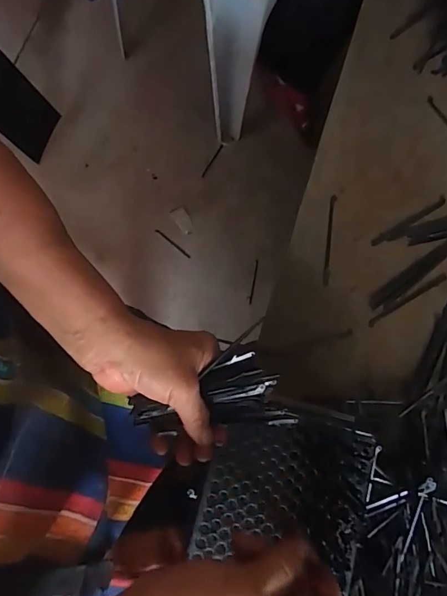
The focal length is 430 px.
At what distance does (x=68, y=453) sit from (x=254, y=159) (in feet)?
2.832

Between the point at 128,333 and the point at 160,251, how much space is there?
75.1cm

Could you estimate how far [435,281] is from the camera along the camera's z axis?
0.507m

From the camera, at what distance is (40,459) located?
32.4 cm

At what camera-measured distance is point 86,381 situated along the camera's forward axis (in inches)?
15.44

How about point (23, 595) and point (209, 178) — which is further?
point (209, 178)

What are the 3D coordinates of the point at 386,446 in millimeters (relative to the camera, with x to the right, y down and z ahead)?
(173, 157, 451)

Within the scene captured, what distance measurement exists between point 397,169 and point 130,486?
46.9cm

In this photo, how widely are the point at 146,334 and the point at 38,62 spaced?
3.490 ft

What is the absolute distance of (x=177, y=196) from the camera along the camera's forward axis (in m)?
1.047

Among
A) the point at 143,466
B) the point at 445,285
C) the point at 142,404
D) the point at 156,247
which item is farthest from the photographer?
the point at 156,247

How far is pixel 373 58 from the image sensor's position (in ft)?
1.736

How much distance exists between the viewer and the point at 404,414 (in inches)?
18.11

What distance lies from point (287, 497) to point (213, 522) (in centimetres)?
6.8

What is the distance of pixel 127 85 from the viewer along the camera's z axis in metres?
1.105

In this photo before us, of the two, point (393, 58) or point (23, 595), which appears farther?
point (393, 58)

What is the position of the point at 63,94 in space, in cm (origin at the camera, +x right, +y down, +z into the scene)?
(-40.3, -51.3, 107.9)

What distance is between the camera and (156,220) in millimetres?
1039

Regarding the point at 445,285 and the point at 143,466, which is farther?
the point at 445,285

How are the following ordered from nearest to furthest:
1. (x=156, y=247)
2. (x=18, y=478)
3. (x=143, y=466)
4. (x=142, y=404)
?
1. (x=18, y=478)
2. (x=142, y=404)
3. (x=143, y=466)
4. (x=156, y=247)

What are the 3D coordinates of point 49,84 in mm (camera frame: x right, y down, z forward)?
(-434, -532, 1069)

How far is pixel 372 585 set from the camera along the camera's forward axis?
42.6 cm

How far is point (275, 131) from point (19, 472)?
962mm
